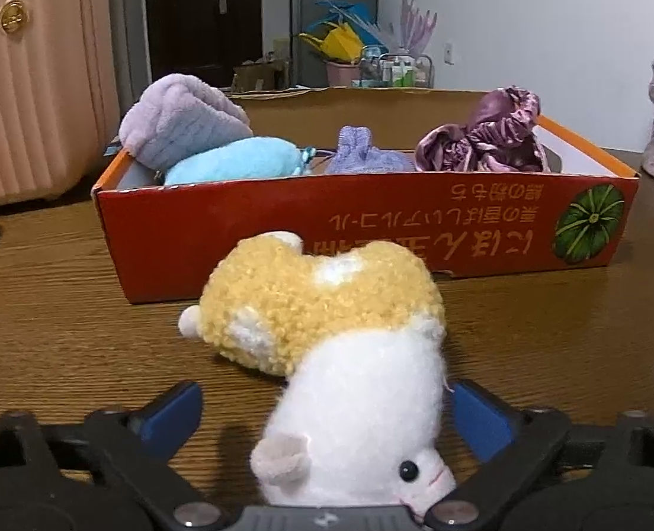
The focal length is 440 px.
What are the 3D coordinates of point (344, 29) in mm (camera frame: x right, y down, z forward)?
(97, -1332, 2255)

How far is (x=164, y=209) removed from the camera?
0.204m

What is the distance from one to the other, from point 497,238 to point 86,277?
25.7 cm

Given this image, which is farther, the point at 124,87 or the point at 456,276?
the point at 124,87

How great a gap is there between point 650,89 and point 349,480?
0.587m

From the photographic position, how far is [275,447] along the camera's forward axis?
11.3 centimetres

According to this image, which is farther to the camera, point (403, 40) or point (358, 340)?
point (403, 40)

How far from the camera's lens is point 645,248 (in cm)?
30.1

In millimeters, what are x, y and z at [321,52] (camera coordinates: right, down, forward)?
(-31, -1278, 2453)

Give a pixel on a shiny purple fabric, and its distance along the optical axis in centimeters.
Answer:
(490,141), 29.3 centimeters

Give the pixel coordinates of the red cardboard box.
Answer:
[390, 229]

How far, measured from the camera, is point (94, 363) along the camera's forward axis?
0.197 metres

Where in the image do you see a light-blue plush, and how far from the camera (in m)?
(236, 161), 0.225 m

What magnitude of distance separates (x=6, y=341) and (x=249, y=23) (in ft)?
15.035

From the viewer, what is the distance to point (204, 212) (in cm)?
20.9

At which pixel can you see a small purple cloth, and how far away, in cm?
(366, 155), 32.3 cm

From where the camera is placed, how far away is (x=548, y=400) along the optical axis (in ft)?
0.592

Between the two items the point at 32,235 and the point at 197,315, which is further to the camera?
the point at 32,235

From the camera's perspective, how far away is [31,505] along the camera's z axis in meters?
0.051

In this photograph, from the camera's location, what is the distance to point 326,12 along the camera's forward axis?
240.6 cm

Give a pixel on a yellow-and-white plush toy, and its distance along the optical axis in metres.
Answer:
[330,342], 0.148 metres

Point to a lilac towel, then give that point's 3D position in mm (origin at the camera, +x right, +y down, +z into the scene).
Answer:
[179, 123], at (-83, -81, 233)

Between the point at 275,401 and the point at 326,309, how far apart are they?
55mm
